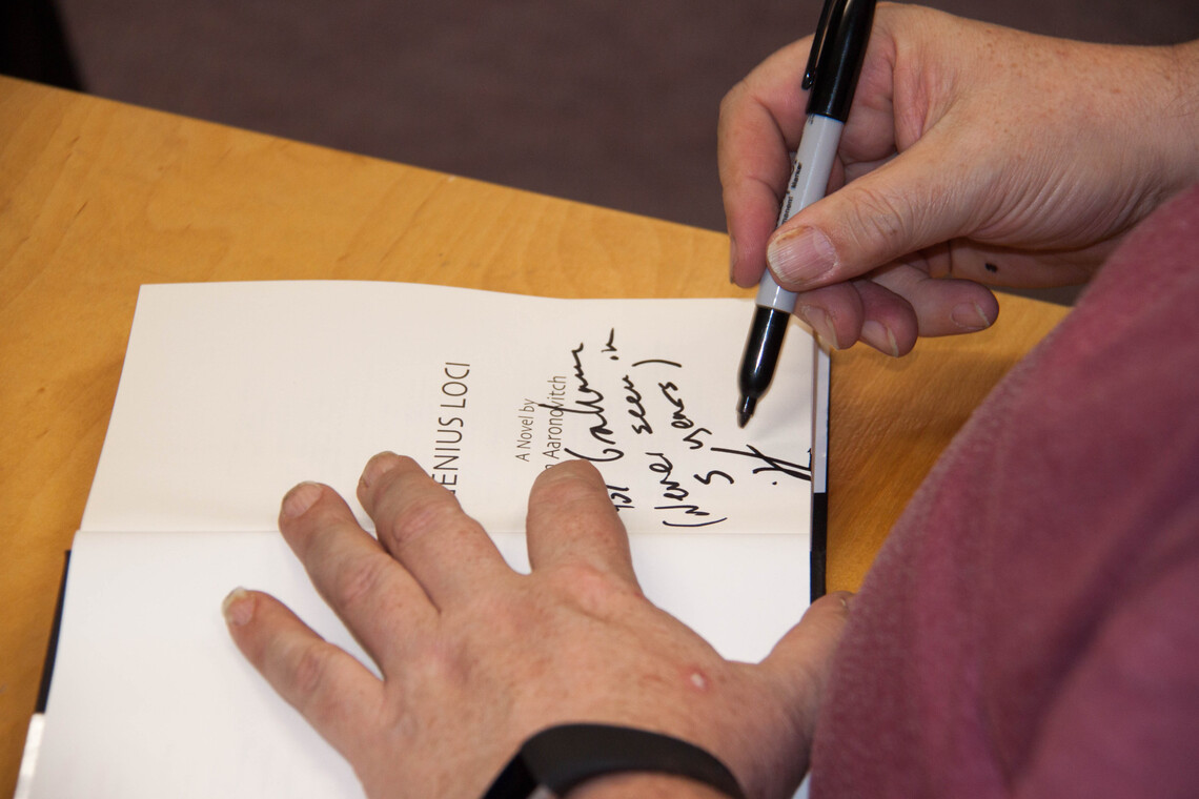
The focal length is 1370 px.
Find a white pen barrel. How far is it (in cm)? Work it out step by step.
Pixel: (804, 190)
Endpoints: (770, 306), (828, 117)
Span in pixels = sqrt((828 - 770)^2 + (306 - 117)^2) = 198 px
Real span: about 6.2 cm
Distance = focal length * real span / span in pixels = 1370 * 6.2 / 198 = 42.9 cm
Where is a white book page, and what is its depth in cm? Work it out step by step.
Pixel: (448, 402)
Endpoints: (119, 402), (808, 407)
Span in pixels = sqrt((808 - 119)^2 + (407 - 402)^2) = 689 px
Real span: about 20.5 cm
Distance = focal length * real span / span in pixels = 1370 * 20.5 / 689 = 40.8 cm
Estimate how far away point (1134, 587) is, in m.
0.26
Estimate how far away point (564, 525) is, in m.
0.36
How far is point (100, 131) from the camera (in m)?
0.49
